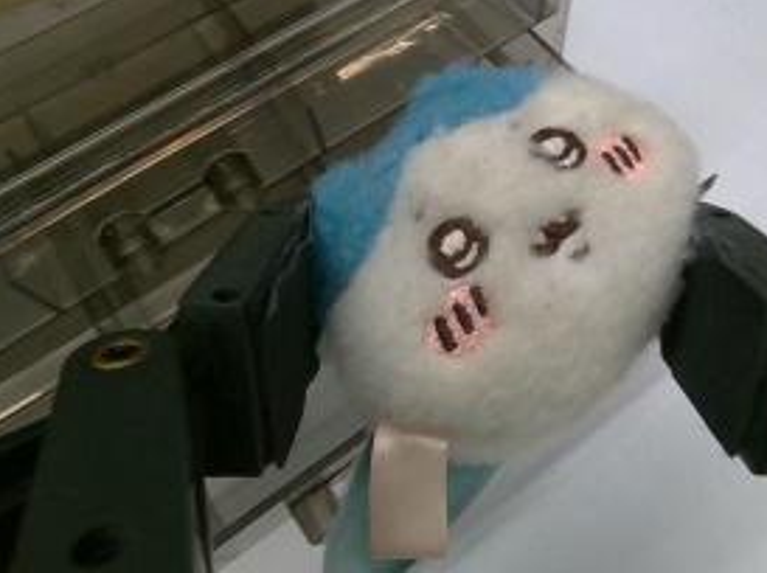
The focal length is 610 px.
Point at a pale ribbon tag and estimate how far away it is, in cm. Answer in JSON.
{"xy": [411, 453], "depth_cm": 7.3}
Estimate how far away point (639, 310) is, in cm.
7.4
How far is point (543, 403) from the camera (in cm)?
7.2
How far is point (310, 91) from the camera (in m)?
0.14
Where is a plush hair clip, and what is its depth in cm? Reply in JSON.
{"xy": [504, 223], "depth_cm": 7.3}
